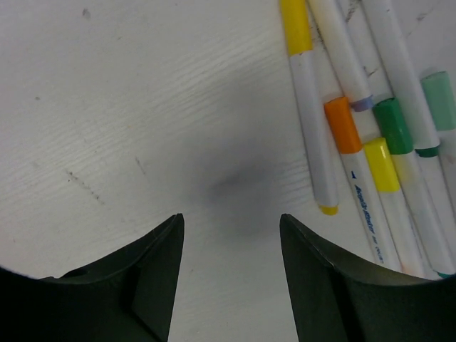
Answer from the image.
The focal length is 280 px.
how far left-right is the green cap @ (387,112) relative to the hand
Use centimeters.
It's 8.4 centimeters to the right.
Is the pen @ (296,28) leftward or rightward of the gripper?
Right.
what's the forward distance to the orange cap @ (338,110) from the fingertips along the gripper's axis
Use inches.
1.6 inches in the pointing direction.
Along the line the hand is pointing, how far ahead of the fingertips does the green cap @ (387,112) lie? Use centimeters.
About 4.0 centimeters along the axis.
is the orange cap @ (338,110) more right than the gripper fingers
yes
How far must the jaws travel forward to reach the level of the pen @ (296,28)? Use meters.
Around 0.065 meters to go.
